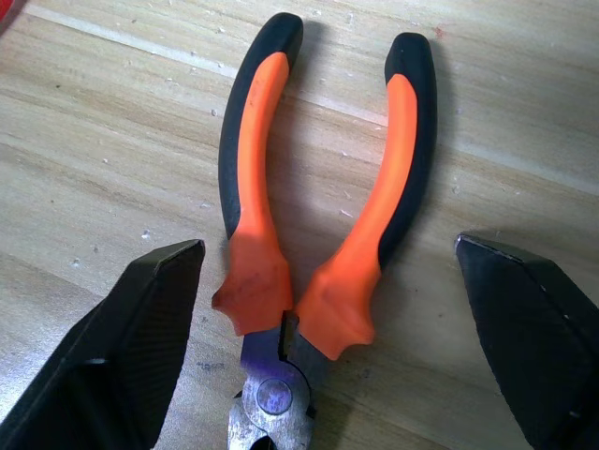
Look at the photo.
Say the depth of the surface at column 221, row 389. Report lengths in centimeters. 10.5 centimeters
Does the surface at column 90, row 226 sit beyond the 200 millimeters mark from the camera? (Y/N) N
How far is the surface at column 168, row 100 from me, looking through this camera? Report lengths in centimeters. 12.8 centimeters
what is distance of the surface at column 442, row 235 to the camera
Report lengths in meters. 0.107 meters
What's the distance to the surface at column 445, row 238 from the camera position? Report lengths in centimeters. 10.7 centimeters
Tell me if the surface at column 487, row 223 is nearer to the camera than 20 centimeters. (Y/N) Y
